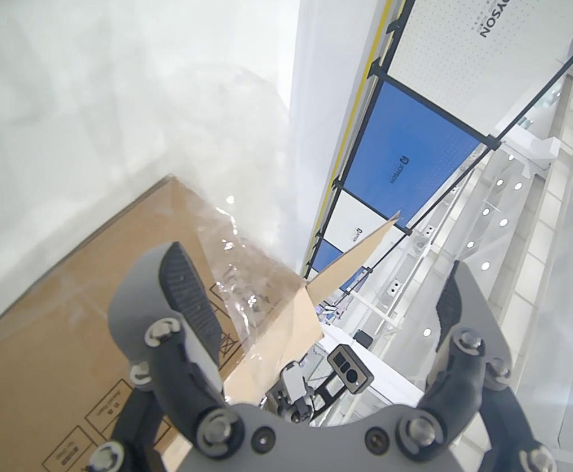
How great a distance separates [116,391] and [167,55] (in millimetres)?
235

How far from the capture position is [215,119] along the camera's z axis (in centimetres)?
26.9

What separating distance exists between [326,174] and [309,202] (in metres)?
0.374

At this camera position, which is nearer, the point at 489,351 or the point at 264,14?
the point at 489,351

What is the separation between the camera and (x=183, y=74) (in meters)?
0.214

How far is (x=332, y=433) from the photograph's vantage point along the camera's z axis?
0.057m

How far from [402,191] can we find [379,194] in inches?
13.17

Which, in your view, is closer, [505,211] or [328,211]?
[328,211]

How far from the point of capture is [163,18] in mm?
179

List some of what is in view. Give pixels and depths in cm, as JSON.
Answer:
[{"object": "box", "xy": [65, 347], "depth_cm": 20.4}]

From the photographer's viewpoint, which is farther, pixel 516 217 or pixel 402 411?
pixel 516 217

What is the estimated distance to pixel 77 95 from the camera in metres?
0.170

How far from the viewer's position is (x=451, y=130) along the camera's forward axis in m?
2.080

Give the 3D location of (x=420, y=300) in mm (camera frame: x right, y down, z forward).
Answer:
(3147, 1523, 5940)

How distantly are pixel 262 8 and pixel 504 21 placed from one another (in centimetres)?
208.8

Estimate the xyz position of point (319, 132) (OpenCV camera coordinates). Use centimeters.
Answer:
(26.6, -82.3, 216.7)

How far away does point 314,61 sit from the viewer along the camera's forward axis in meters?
1.484

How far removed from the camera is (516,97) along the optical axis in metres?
1.636
